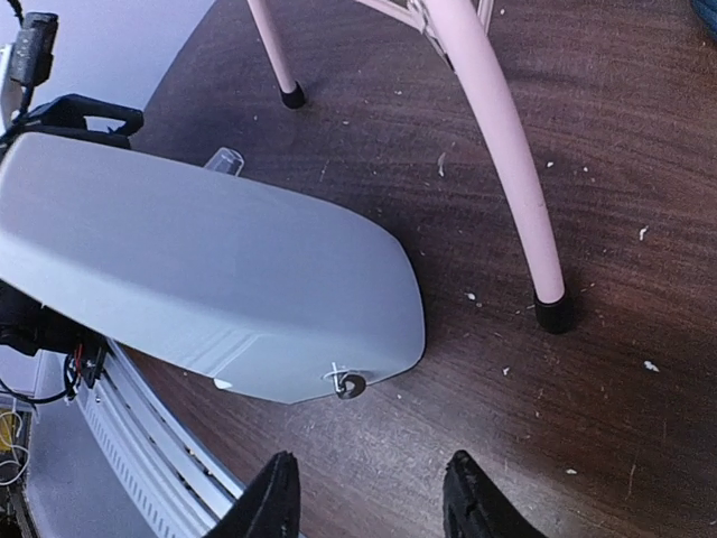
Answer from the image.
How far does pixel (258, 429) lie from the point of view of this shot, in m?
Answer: 0.246
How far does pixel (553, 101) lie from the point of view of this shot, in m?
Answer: 0.206
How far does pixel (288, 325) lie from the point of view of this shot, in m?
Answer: 0.147
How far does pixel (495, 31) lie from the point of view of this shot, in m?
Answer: 0.242
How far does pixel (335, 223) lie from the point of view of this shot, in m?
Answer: 0.186
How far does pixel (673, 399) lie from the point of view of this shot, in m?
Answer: 0.134
